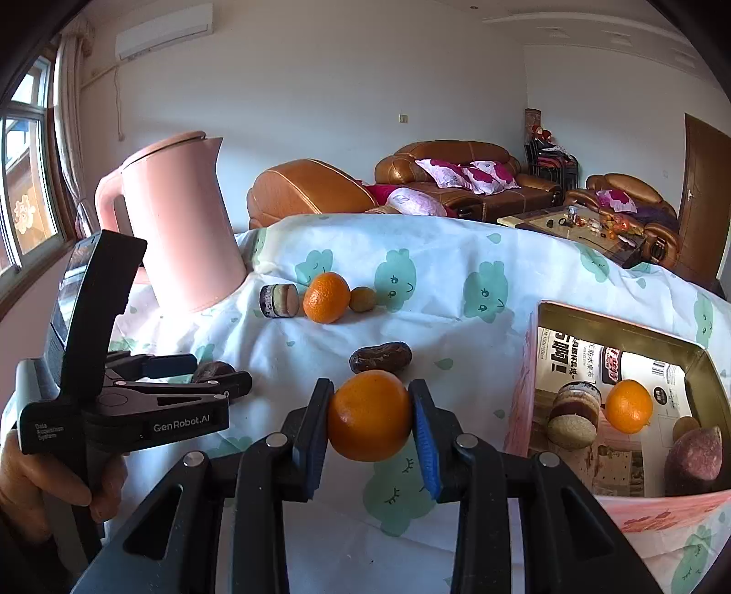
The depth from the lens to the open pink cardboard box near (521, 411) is five inches.
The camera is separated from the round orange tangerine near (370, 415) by four inches.
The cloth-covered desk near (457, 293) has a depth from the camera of ten inches.
